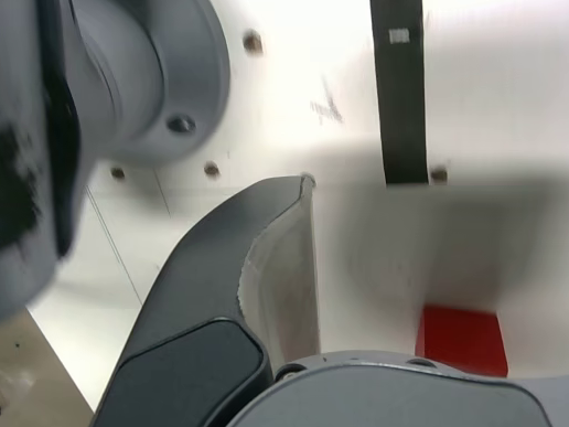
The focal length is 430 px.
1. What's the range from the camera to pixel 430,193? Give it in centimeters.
Approx. 20.5 cm.
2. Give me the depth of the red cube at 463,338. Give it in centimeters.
Approx. 21.9 cm.
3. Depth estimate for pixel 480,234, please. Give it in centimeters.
Approx. 20.9 cm.
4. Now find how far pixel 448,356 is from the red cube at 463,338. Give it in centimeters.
Approx. 1.6 cm.
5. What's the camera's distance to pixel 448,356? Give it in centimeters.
Approx. 21.1 cm.
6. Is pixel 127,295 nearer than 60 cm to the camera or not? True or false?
True.
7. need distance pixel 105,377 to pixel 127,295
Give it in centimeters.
Approx. 11.4 cm.
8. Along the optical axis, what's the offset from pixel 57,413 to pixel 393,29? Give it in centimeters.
Approx. -184.3 cm.
